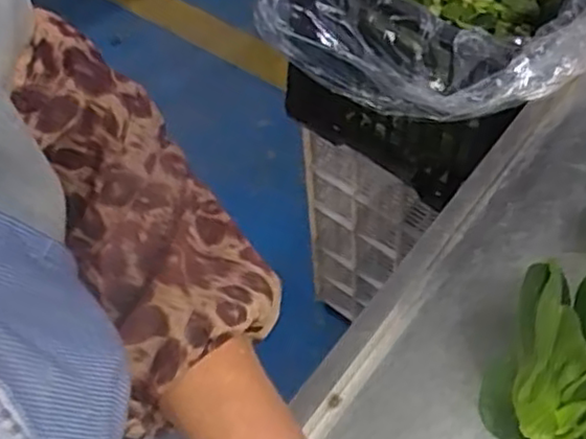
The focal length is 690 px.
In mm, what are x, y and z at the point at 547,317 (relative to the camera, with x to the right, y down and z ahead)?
(169, 65, 440)

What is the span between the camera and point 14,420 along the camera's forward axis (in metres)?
0.201

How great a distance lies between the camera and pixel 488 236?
563mm

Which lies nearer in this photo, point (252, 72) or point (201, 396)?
point (201, 396)

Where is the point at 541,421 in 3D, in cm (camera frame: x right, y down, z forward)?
(16.0, 12.9, 43.2)

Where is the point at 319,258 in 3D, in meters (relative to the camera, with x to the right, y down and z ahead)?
(0.056, 0.072, 1.309)

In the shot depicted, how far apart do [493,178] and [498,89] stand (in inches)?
3.97

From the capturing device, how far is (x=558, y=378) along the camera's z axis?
1.404 ft

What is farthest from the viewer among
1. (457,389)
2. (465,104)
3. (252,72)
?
(252,72)

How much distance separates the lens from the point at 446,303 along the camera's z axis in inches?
20.94

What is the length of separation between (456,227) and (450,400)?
144mm

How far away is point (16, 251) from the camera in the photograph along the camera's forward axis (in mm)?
240

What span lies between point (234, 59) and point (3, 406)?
1805 mm

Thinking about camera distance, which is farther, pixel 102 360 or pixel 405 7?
pixel 405 7

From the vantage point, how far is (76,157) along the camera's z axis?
0.314 m

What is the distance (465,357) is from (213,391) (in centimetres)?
23.8

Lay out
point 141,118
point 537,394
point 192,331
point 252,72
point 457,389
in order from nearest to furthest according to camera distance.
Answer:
point 192,331, point 141,118, point 537,394, point 457,389, point 252,72

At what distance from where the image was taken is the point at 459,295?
1.754 feet

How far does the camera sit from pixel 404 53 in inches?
27.11

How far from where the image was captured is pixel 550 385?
42.9 centimetres

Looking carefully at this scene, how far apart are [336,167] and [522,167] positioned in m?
0.546

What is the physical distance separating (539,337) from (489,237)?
0.131 m

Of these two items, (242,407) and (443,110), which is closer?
(242,407)
